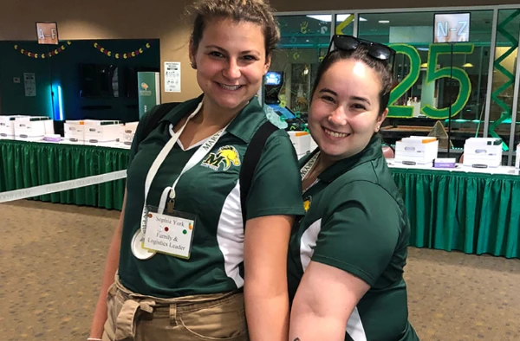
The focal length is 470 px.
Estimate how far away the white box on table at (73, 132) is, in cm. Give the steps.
Edges: (74, 120), (74, 141)
Actual size ≈ 23.0 cm
Apparent size = 141 - 120 = 21 px
Distance from the camera = focal length × actual size / apparent size = 470 × 23.0 / 21 = 514.8 cm
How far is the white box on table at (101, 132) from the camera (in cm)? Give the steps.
Edges: (83, 131), (122, 131)
Actual size ≈ 40.5 cm
Apparent size = 122 - 83 = 39 px
Distance from the camera = focal length × actual size / apparent size = 470 × 40.5 / 39 = 488.1 cm
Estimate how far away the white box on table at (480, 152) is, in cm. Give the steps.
Edges: (462, 153), (502, 153)
Actual size ≈ 32.1 cm
Apparent size = 502 - 462 = 40 px
Distance from the camera = focal length × actual size / apparent size = 470 × 32.1 / 40 = 377.2 cm
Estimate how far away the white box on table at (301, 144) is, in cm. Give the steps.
Edges: (290, 130), (301, 156)
Actual size ≈ 25.2 cm
Apparent size = √((301 - 290)² + (156 - 130)²) = 28 px
Distance from the camera = focal length × actual size / apparent size = 470 × 25.2 / 28 = 423.0 cm
